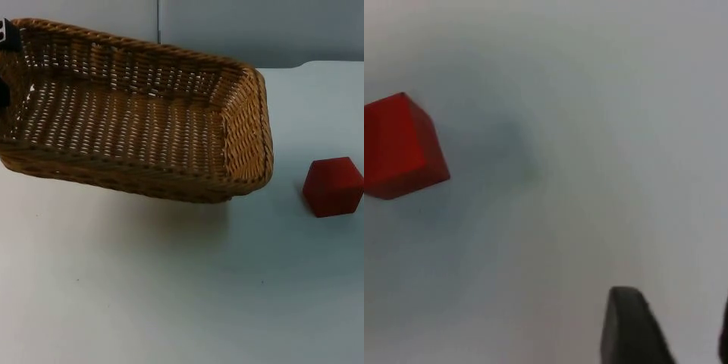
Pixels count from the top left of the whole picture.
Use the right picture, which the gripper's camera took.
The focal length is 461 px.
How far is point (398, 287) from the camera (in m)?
0.319
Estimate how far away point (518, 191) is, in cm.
31.7
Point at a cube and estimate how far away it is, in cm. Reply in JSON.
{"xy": [391, 146], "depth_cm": 28.3}
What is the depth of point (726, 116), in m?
0.302
